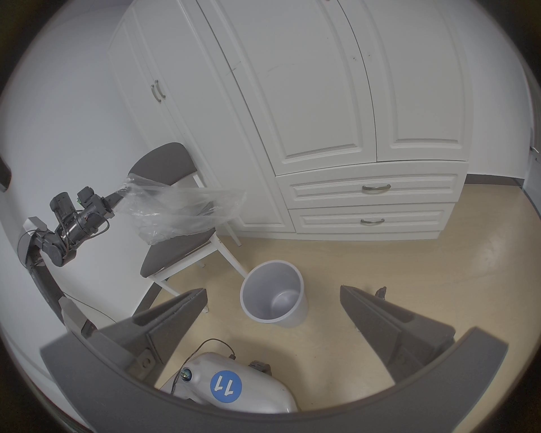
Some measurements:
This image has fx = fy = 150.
Input: farther from camera: pixel (204, 337) or pixel (351, 145)?
Output: pixel (204, 337)
Input: How far does the camera sit from pixel (338, 156) in cm? Leave out the unit.
Output: 46.6
Input: What's the 3D distance pixel (188, 288) to pixel (258, 275) in cm? Leave out the unit.
Output: 68.7
Input: Find the real distance, not the image one, between pixel (338, 156) and pixel (204, 337). [cm] Leave out the unit.
Output: 103.4
Input: Depth comparison between pixel (258, 275) and pixel (293, 88): which is farther?
Output: pixel (258, 275)
Input: camera to pixel (243, 321) distance pls
[cm] Leave out the unit.
Output: 61.4
Input: what depth is pixel (188, 288) at
[cm] Leave out the unit.
Output: 89.3
Input: How far is pixel (293, 88) to pixel (351, 145) in cm? Leave out the unit.
Output: 26.5
